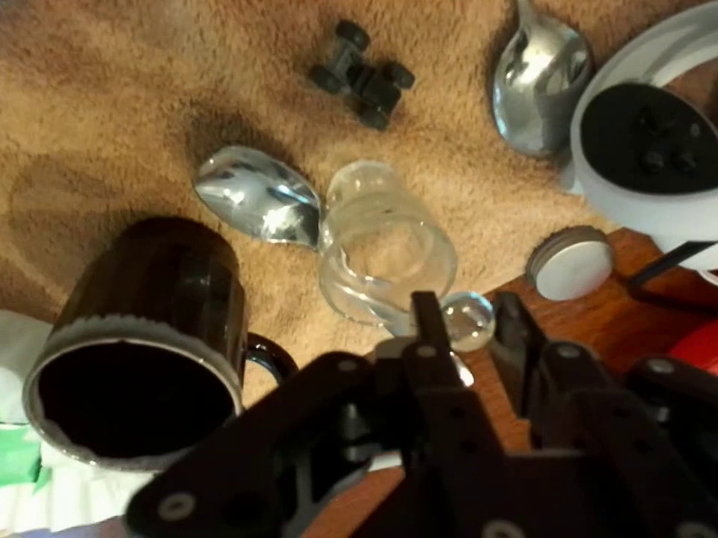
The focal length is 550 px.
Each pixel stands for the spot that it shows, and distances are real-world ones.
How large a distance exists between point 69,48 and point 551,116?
0.627 ft

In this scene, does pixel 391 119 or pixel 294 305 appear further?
pixel 294 305

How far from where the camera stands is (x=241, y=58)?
0.208 m

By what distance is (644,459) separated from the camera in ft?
0.278

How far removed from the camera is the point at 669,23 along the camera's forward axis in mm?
209

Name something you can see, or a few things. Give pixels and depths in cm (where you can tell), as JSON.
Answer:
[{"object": "dark mug", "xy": [171, 273], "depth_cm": 20.8}, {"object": "little jar", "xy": [386, 258], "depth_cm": 24.0}, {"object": "clear glass bead", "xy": [468, 324]}]

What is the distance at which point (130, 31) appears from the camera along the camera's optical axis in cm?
20.0

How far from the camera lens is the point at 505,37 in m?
0.215

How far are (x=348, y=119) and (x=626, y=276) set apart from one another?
0.177 metres

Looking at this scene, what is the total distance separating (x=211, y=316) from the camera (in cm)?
20.1

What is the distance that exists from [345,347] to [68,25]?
195mm

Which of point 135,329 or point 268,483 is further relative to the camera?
point 135,329

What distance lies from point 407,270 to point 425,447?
14.7cm

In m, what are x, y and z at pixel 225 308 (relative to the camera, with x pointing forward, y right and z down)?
(0.213, -0.052, 0.016)

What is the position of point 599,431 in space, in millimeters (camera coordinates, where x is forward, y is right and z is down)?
(92, 40, 27)

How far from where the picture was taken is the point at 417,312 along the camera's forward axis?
0.152 meters

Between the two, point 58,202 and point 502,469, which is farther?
point 58,202

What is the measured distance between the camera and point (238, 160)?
21.1 cm
